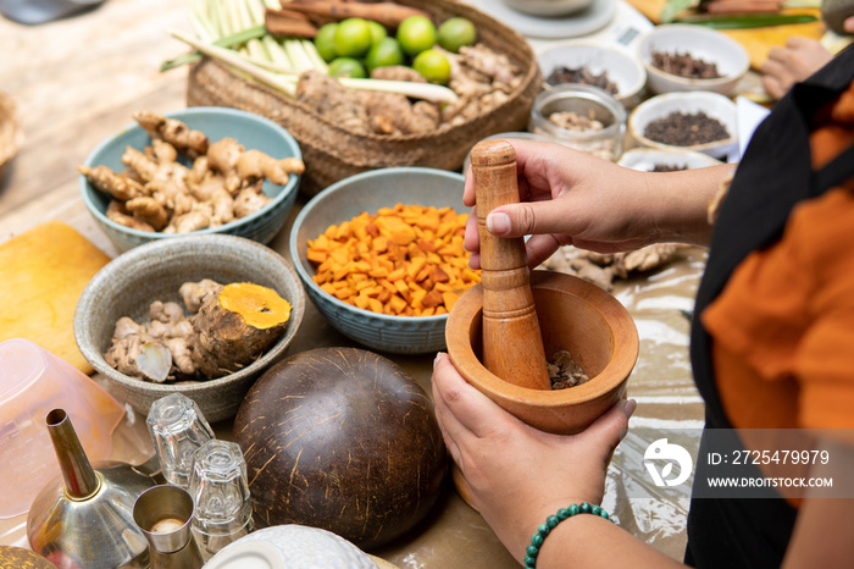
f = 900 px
- How far back is the blue ceramic bowl at (x=215, y=131) relative to the wooden pestle at (x=505, y=277), as seen by the camera?
- Approx. 0.321 m
- How far back is the gray ceramic bowl at (x=162, y=285) relative to the clear drinking glass at (x=220, y=496), as seen by the camera?
- Approx. 0.162 m
- How far back is the spot at (x=645, y=222) relative to the spot at (x=774, y=365), as seen by the camera?
- Approx. 0.201 m
- Need depth of the spot at (x=613, y=319) from the camera.
- Approx. 0.533 m
- How far off is the spot at (x=292, y=432) from whoever took this picture?
- Approx. 0.555 m
